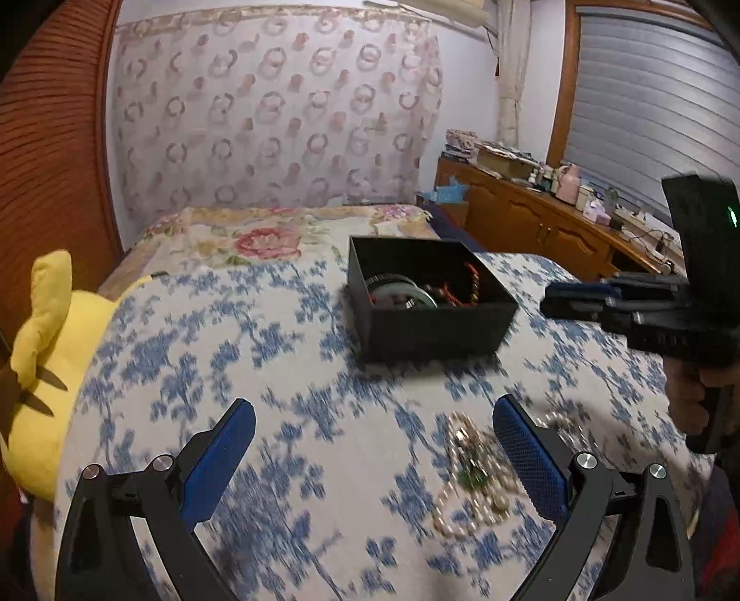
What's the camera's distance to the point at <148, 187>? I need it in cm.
148.6 centimeters.

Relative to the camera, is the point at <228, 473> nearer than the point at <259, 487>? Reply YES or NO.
YES.

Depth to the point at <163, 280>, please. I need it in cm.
30.2 centimeters.

